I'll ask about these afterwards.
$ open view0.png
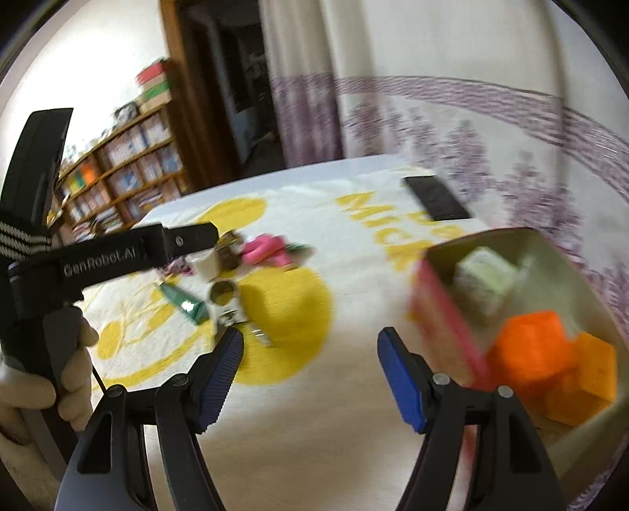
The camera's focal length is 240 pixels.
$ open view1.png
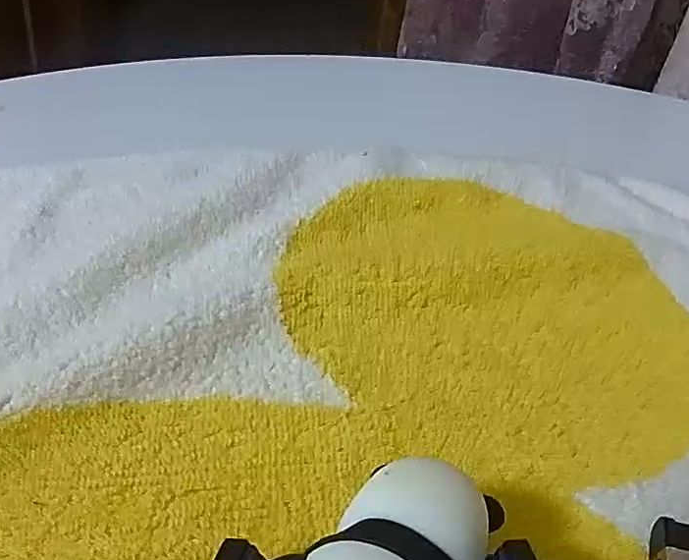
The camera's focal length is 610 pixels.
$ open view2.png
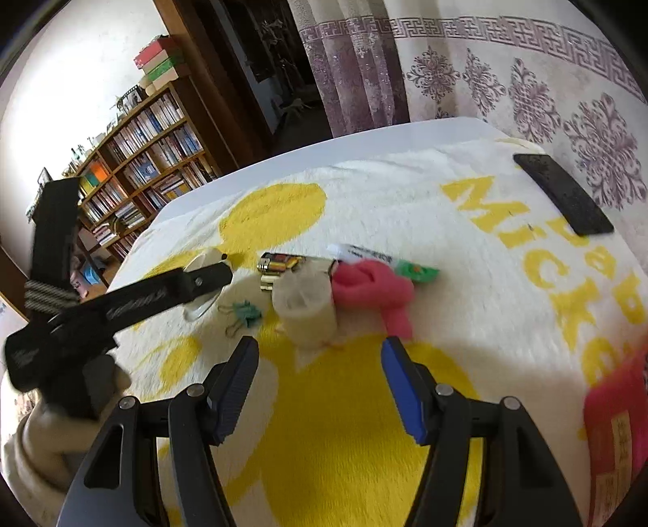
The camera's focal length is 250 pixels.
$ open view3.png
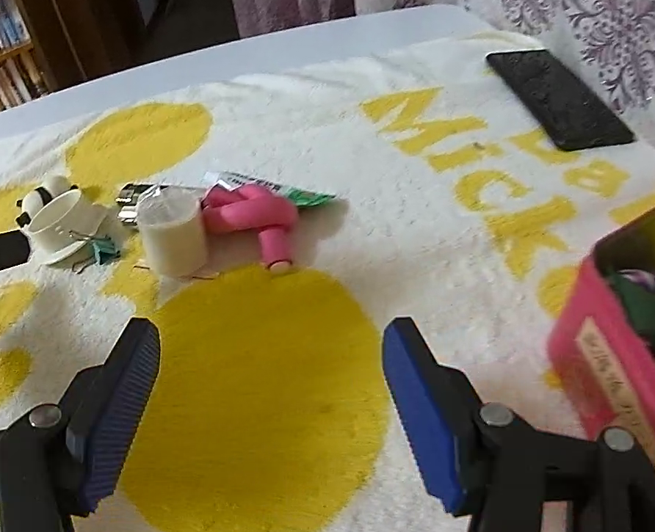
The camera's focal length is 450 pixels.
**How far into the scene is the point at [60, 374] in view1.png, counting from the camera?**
It's about 0.159 metres away.

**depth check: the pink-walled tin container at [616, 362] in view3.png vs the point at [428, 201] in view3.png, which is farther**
The point at [428, 201] in view3.png is deeper.

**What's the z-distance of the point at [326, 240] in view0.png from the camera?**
0.329 metres, roughly.

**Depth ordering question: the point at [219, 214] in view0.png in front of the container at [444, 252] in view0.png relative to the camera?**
No

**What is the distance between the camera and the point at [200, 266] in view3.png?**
The point at [200, 266] in view3.png sits about 0.253 metres away.

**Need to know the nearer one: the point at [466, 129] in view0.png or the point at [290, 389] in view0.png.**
That would be the point at [290, 389] in view0.png.

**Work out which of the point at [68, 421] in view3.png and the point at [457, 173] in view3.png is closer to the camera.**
The closer one is the point at [68, 421] in view3.png.

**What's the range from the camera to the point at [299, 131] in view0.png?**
That's 0.715 metres.

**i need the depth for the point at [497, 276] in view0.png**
0.163 metres, roughly.

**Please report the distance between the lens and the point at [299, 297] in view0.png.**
Estimated at 0.256 metres.

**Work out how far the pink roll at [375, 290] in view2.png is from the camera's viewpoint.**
About 0.152 metres from the camera.

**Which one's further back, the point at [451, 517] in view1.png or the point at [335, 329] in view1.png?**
the point at [335, 329] in view1.png

